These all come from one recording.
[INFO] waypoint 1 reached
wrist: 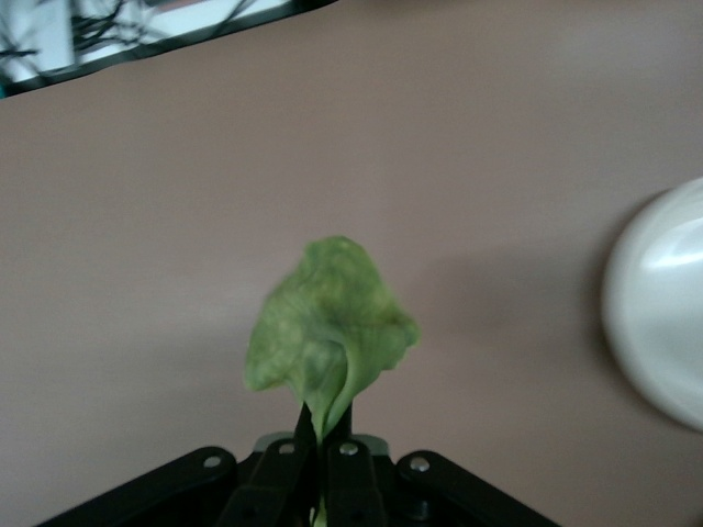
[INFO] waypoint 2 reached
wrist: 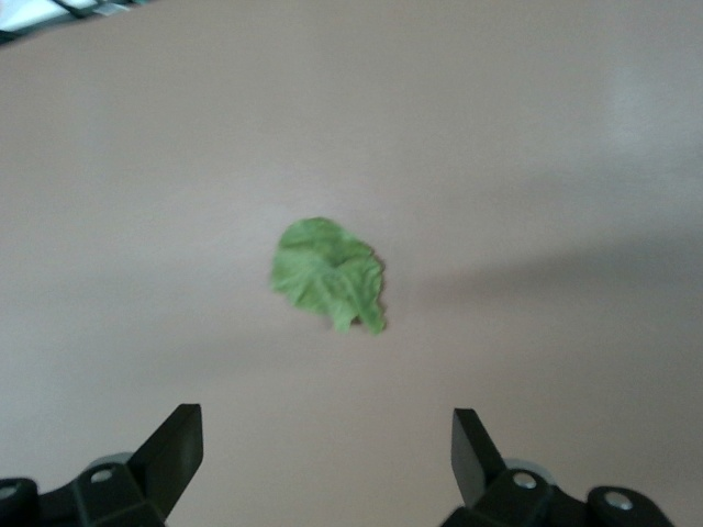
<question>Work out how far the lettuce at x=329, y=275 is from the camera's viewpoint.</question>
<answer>395 mm.</answer>
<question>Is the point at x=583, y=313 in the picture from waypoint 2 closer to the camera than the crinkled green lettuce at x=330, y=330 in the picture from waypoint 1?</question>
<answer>Nope.</answer>
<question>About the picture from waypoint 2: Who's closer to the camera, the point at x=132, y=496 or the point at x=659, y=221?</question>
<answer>The point at x=132, y=496.</answer>
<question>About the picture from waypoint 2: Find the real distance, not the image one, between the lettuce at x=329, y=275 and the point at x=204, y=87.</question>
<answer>217 mm.</answer>
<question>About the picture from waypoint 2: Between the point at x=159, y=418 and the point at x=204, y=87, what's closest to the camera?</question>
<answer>The point at x=204, y=87.</answer>
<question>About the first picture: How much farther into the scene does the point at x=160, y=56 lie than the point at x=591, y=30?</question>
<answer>68 mm.</answer>
